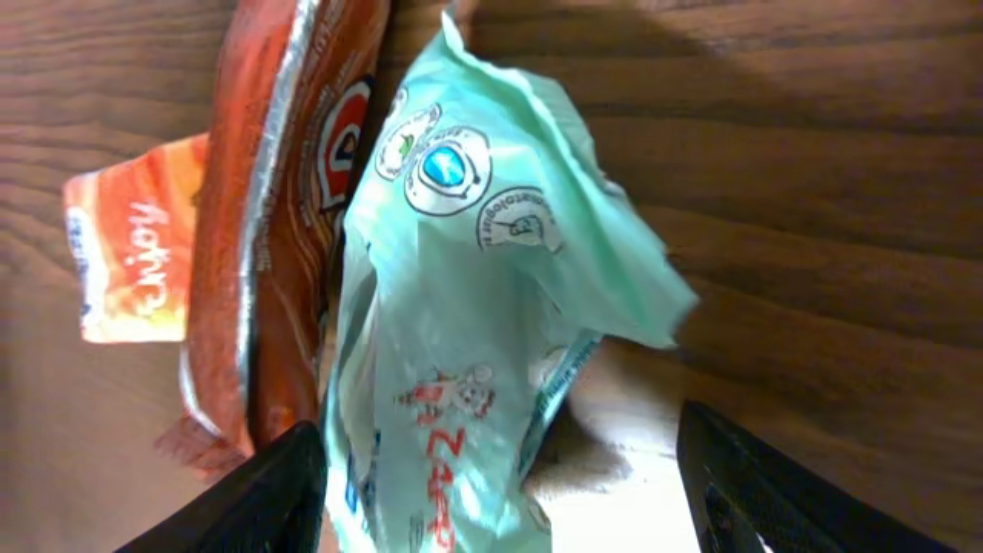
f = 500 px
Input: To grab the brown bar wrapper at pixel (277, 231), should the gripper head left or right in the camera's view?
Output: left
Input: To crop this photo so the brown bar wrapper at pixel (277, 231) stays in but the mint-green packet at pixel (460, 307) is cut off, which side should I trim from, right or left?
Output: right
